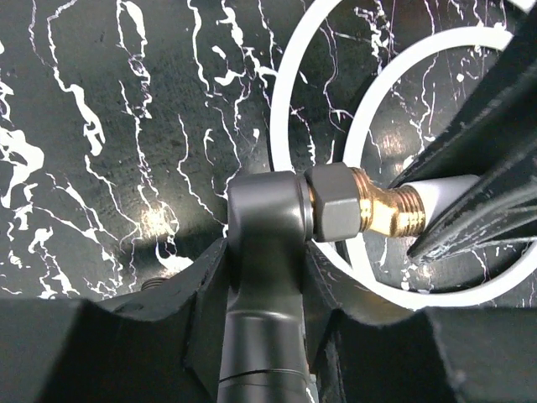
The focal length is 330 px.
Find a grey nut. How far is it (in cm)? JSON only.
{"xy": [332, 184], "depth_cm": 10.6}
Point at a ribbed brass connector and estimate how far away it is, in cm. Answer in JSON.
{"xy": [392, 213], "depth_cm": 11.2}
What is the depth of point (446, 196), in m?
0.12
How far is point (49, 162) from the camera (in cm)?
23.9
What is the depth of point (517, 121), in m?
0.11
